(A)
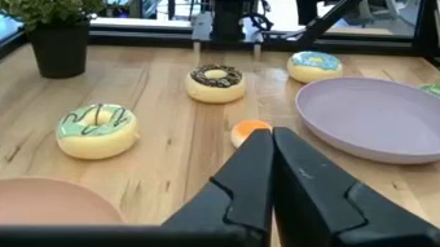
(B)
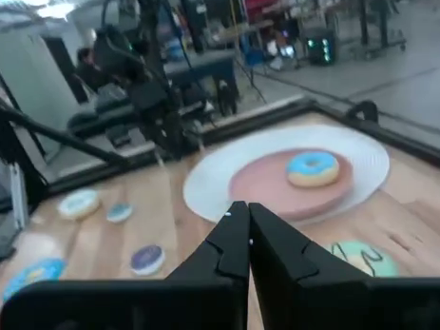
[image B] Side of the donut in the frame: right.
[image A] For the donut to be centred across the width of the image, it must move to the right.
